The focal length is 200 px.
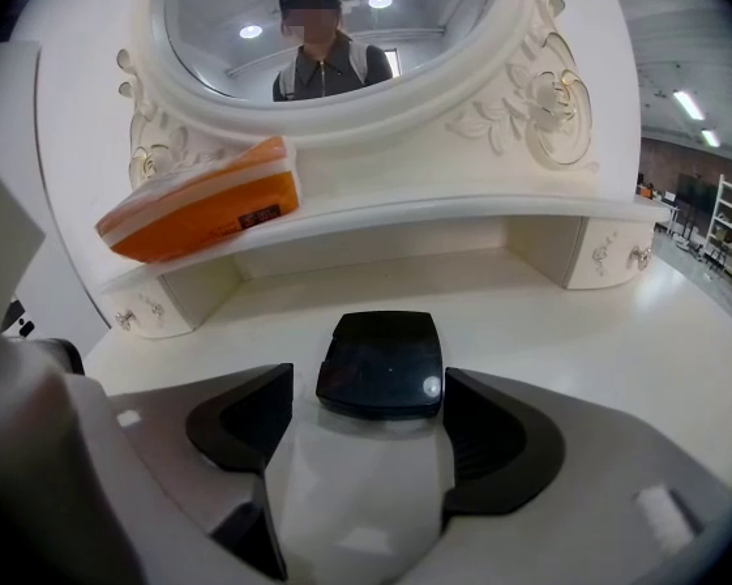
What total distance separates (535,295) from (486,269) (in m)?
0.06

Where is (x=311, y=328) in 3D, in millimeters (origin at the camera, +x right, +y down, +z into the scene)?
(-47, 31, 164)

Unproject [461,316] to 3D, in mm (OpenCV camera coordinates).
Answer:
(75, 20, 147)

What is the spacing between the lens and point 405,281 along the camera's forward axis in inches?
7.81

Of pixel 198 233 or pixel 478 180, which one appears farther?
pixel 478 180

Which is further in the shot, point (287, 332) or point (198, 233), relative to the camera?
point (287, 332)

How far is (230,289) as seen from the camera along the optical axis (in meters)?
0.24

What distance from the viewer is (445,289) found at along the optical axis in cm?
17.8

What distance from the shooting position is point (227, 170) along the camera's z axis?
0.09 meters

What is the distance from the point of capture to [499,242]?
0.715 feet

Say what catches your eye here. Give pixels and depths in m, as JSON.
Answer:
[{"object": "black compact case", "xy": [381, 364], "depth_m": 0.102}]

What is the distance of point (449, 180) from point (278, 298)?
230 mm

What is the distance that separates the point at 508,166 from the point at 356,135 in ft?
0.57

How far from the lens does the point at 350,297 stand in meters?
0.19

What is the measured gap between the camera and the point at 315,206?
12.5 cm

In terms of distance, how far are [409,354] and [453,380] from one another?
35 millimetres

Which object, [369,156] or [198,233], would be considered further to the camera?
[369,156]

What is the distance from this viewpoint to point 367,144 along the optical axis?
164 mm
